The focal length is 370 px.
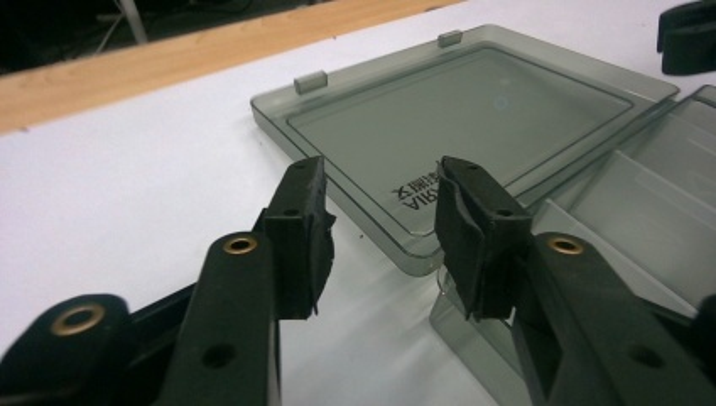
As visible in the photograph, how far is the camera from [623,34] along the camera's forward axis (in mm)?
322

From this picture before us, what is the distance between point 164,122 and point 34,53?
4.321 feet

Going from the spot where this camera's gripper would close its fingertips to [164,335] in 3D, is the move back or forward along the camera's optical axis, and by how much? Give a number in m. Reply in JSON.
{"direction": "back", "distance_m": 0.044}

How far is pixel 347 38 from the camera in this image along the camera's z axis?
0.916ft

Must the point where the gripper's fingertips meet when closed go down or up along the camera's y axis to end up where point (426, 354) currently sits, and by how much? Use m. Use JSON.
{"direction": "down", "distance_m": 0.048}

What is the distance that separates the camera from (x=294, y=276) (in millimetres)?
83

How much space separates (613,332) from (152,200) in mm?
177

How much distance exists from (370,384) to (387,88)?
0.583 ft

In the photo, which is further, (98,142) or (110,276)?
(98,142)

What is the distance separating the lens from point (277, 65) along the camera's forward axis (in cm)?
24.9

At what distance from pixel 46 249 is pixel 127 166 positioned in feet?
0.167

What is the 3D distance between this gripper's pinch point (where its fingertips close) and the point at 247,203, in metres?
0.086

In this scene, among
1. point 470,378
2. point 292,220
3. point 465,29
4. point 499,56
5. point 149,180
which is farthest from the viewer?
point 465,29

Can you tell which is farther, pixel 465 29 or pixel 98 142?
pixel 465 29

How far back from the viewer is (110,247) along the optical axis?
0.497 ft

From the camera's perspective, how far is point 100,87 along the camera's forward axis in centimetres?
25.0

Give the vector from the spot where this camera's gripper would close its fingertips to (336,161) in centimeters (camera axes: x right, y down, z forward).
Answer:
(-2.1, -2.8, 7.6)

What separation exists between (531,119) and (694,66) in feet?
0.267

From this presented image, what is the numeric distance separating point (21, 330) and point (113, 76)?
0.654ft

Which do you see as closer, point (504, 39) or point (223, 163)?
point (223, 163)

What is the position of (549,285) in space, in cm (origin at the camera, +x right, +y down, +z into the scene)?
(3.4, 1.4, 6.3)

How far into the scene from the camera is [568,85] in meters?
0.249

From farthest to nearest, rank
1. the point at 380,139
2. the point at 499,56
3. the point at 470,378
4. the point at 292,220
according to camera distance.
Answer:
the point at 499,56
the point at 380,139
the point at 470,378
the point at 292,220

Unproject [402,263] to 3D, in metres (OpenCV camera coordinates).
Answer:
(0.019, 0.025, 0.151)

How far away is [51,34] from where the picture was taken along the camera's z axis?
1385 mm

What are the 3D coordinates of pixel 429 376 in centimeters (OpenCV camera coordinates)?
(2.6, 6.1, 12.8)

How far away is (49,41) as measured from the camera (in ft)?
4.556
